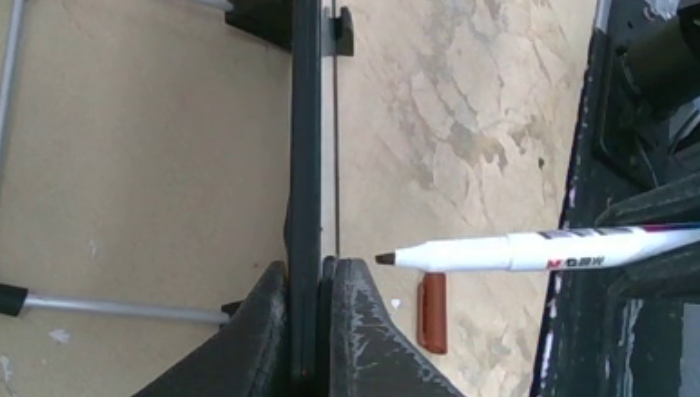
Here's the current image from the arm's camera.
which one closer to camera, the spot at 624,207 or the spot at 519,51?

the spot at 624,207

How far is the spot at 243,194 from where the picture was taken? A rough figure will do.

around 36 cm

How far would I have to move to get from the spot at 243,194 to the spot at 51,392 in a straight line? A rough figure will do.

around 12 cm

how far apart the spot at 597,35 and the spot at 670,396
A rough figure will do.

around 28 cm

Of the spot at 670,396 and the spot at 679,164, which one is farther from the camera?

the spot at 679,164

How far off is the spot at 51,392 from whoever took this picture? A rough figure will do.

around 29 cm

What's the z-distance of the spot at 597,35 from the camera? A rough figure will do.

around 60 cm

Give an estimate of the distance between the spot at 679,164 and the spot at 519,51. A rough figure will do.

around 16 cm

